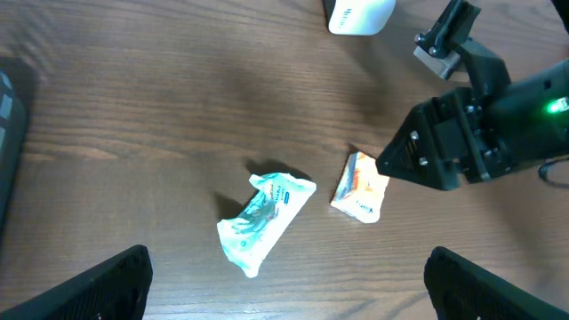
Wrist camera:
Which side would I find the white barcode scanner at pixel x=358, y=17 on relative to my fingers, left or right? From what I can see, right.
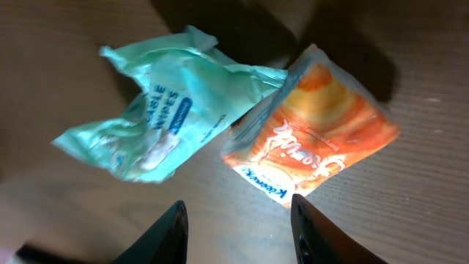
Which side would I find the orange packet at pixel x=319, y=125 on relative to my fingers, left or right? From what I can see, right.
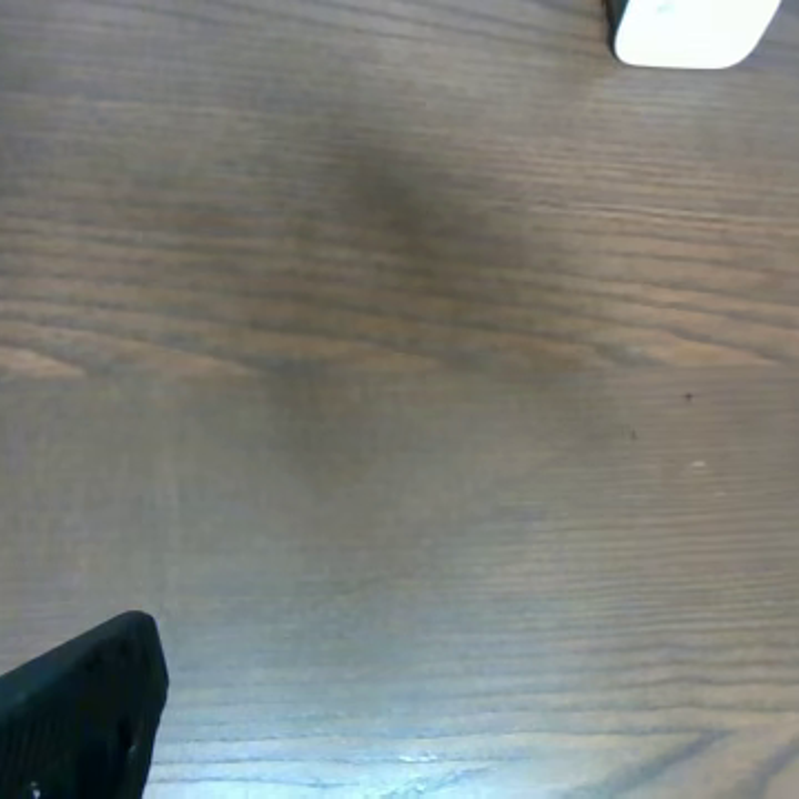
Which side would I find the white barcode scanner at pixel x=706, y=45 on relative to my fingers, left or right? From what I can see, right.
